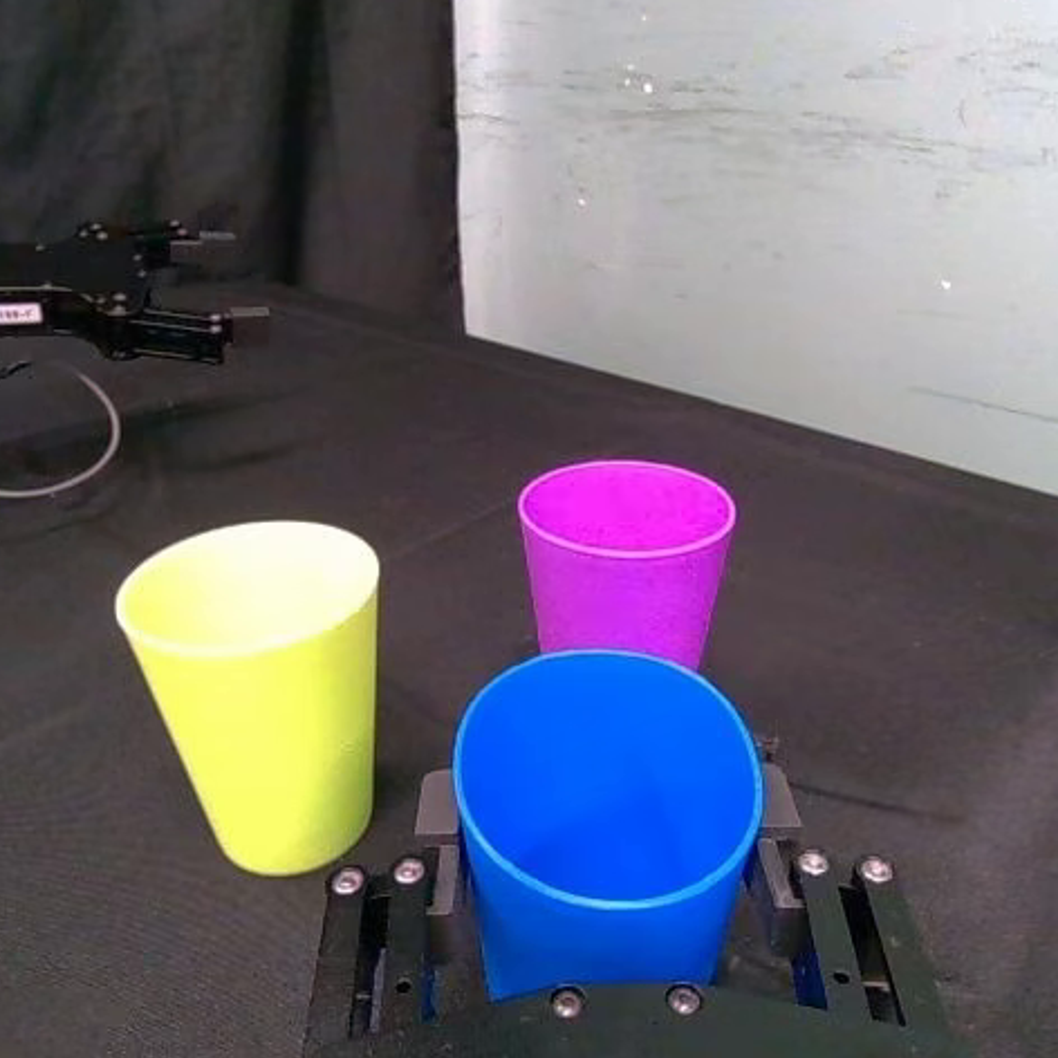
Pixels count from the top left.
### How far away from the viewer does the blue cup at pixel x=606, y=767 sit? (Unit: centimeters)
roughly 18.9 centimeters

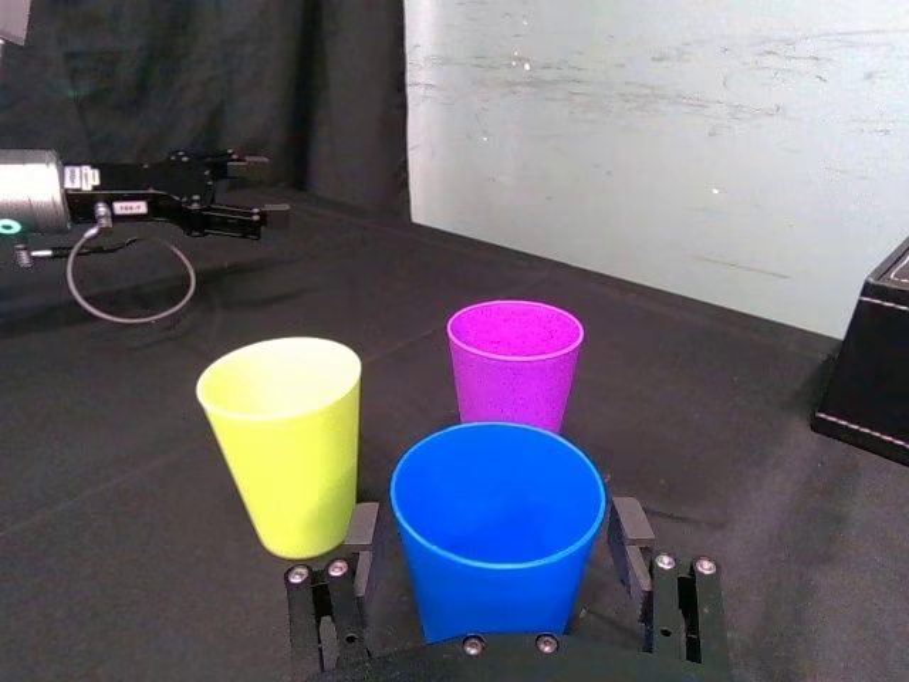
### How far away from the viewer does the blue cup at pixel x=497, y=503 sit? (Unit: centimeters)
roughly 20.6 centimeters

